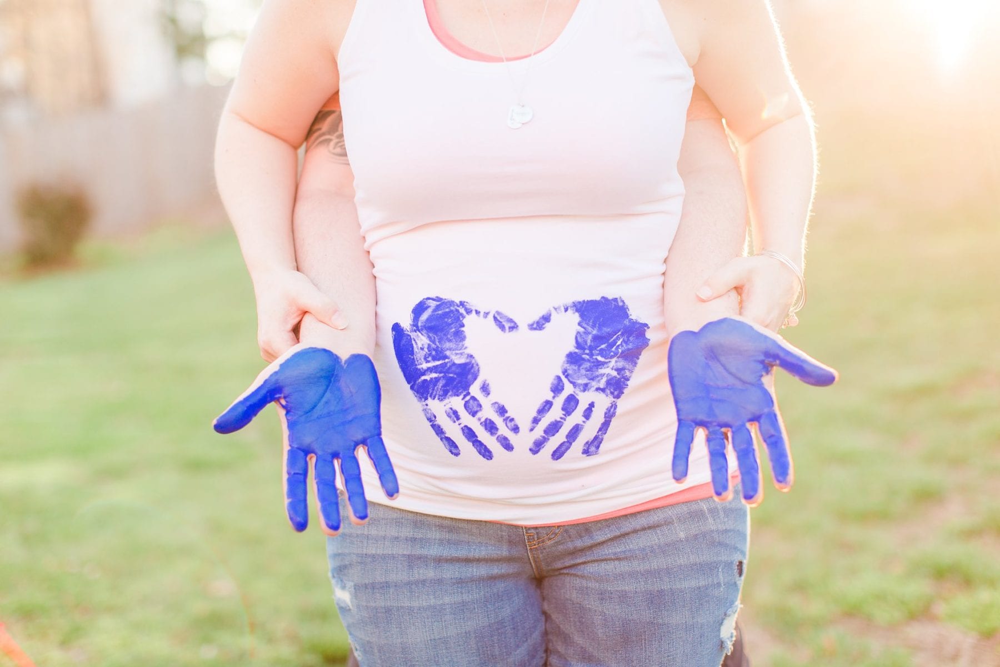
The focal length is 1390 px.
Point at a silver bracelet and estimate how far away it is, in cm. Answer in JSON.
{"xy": [797, 274], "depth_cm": 131.8}
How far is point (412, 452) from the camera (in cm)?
130.5
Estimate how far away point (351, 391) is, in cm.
123.8
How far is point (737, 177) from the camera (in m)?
1.360
